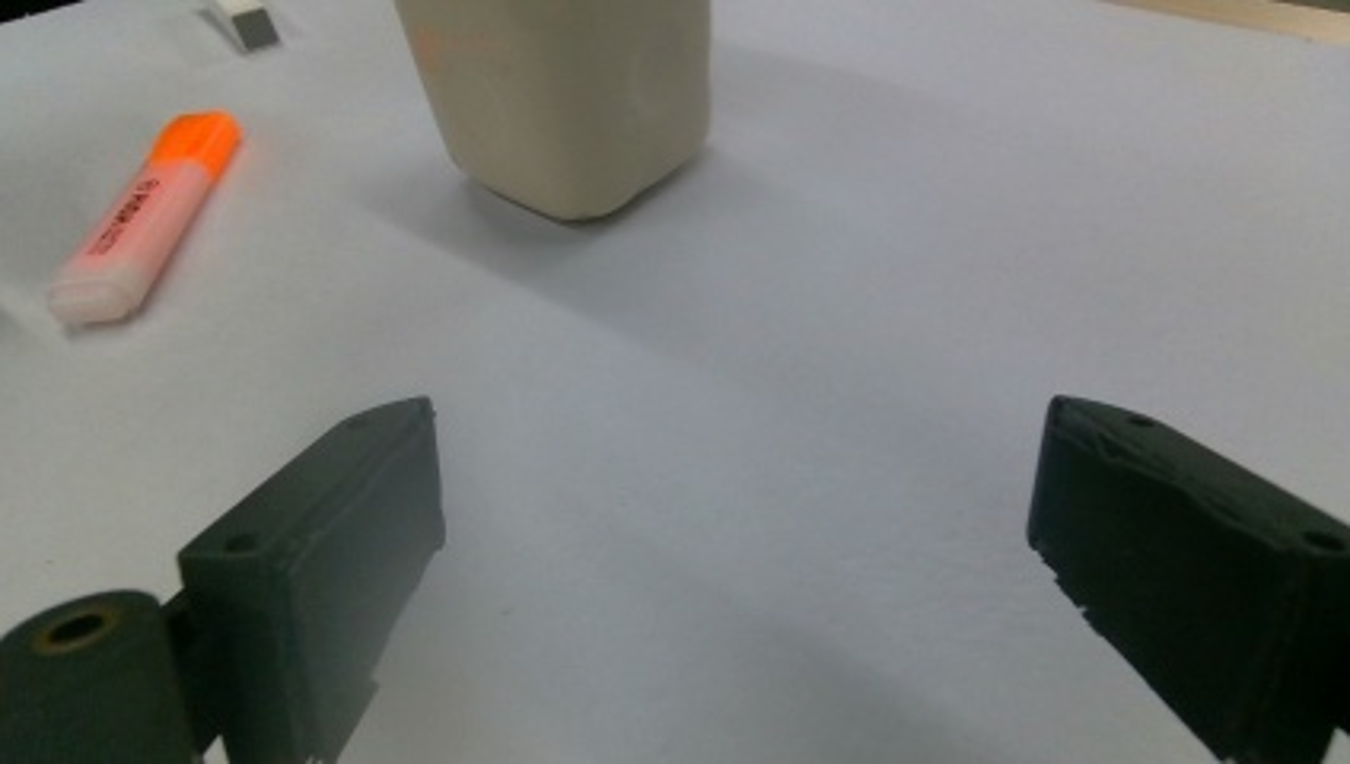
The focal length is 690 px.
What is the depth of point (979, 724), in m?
0.130
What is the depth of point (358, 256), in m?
0.238
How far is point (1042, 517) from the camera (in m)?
0.092
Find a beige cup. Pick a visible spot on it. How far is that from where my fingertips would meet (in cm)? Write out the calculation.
Where the fingertips would meet: pixel (728, 421), depth ≈ 11.2 cm
Beige cup: pixel (565, 81), depth ≈ 19.6 cm
Ahead = object depth − fingertip depth = 19.6 − 11.2 = 8.4 cm
Right of the fingertips ≈ -4.0 cm
Down from the fingertips ≈ -9.2 cm
Total distance = √(ahead² + right² + down²) = √(8.4² + (-4.0)² + (-9.2)²) = 13.1 cm
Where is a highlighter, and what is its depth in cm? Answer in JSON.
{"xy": [109, 272], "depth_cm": 21.8}
